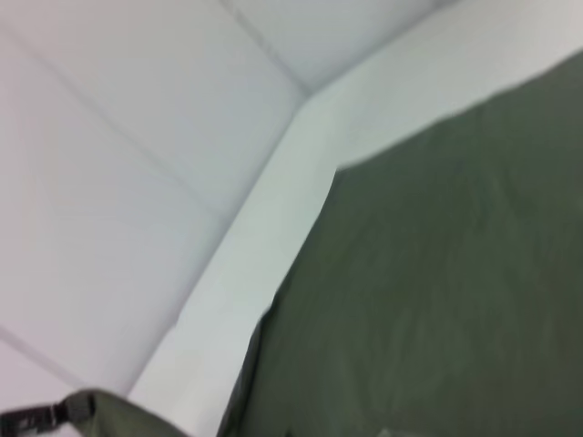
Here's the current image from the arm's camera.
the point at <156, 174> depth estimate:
103.9 centimeters.
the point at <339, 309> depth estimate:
58.3 centimeters.
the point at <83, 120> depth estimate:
97.3 centimeters.
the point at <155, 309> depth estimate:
99.1 centimeters.
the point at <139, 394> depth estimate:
87.2 centimeters.
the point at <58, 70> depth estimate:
96.3 centimeters.
